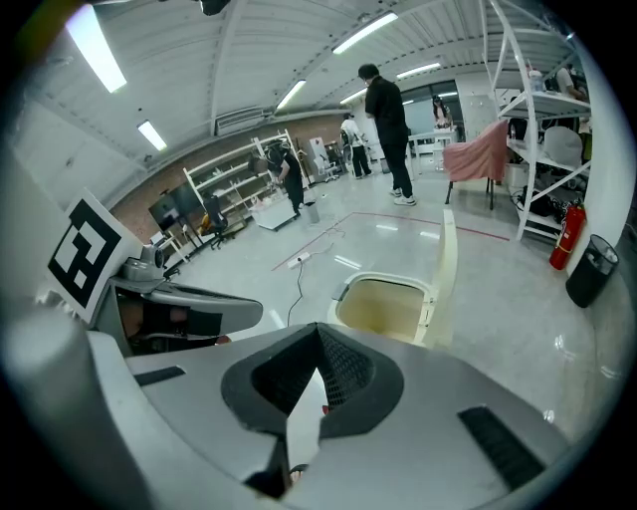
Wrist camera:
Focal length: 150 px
**Find the depth of the surface at (376, 222).**
1.45 m.

**Find the real distance, not the image one, between the surface at (293, 115) and the surface at (317, 115).**
1.01 m.

**Distance from camera: which is greater, the surface at (300, 151) or the surface at (425, 199)?**
The surface at (300, 151).

**how far the surface at (394, 194) from the surface at (425, 199)**
0.42 m.

**Compute the depth of the surface at (293, 115) in camera coordinates.**
3.55 m.

